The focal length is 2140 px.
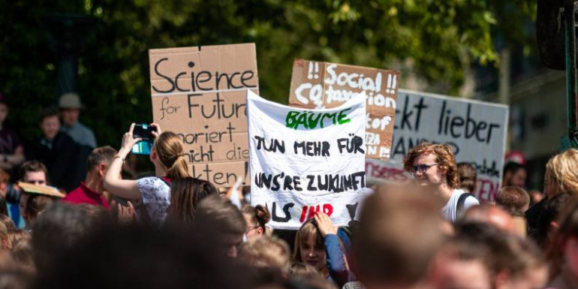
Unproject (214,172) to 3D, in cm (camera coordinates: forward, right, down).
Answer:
(1686, -59, 22)

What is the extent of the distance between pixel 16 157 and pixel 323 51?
13.8 m

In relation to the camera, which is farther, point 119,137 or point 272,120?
point 119,137

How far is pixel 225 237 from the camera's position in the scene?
9.41 metres

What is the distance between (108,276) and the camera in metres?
4.70

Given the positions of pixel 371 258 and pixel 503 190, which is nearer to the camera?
pixel 371 258

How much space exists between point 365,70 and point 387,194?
12901mm

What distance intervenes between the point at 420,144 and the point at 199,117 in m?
4.23

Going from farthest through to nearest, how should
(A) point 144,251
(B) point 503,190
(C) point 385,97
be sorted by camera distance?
1. (C) point 385,97
2. (B) point 503,190
3. (A) point 144,251

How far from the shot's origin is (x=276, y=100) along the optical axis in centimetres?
4494

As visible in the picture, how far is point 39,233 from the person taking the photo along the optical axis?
8750 millimetres

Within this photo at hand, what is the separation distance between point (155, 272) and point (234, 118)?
41.0ft

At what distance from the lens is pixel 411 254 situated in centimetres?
565

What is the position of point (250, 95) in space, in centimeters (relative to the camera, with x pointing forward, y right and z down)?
(1557, -28, -35)

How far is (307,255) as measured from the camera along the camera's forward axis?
1292cm

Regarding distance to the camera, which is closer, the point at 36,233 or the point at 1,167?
the point at 36,233

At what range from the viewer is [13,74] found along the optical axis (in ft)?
83.0

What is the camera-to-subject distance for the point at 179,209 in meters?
11.8

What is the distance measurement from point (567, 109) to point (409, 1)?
1302cm

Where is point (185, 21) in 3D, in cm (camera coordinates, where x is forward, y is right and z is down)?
(3165, -152, -182)

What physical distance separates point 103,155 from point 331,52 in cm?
1949

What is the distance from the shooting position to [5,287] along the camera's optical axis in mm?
6773

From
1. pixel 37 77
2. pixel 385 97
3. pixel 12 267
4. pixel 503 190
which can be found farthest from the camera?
pixel 37 77
